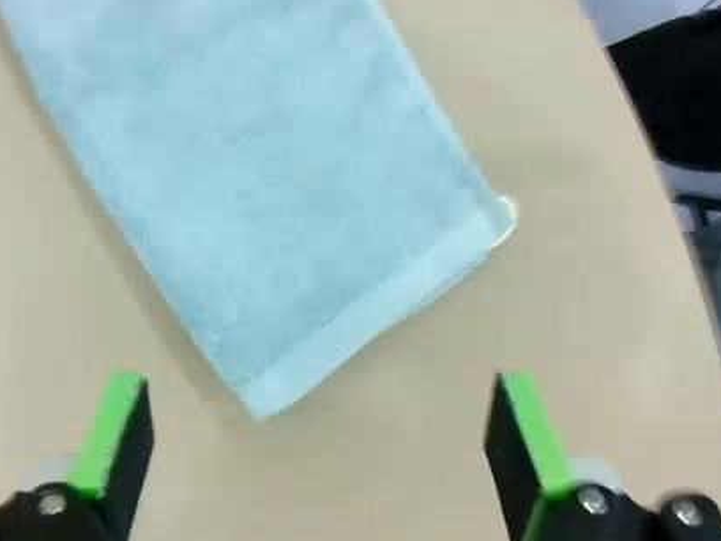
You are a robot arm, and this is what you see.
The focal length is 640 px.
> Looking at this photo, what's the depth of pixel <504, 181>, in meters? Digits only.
0.353
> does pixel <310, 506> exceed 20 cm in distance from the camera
yes
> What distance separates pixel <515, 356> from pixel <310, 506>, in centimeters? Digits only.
14.3
